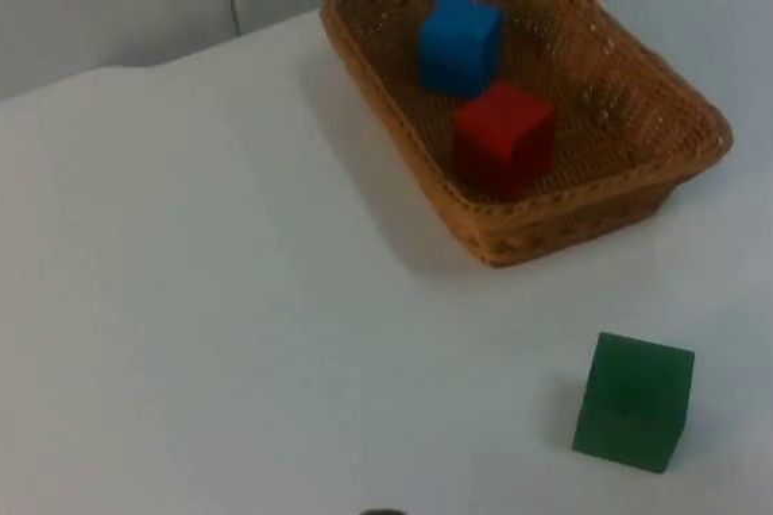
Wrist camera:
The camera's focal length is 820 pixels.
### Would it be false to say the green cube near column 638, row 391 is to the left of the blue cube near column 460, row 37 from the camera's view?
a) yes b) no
a

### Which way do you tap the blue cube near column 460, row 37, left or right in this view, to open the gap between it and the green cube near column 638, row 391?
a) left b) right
a

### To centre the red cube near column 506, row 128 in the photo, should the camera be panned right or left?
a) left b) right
b

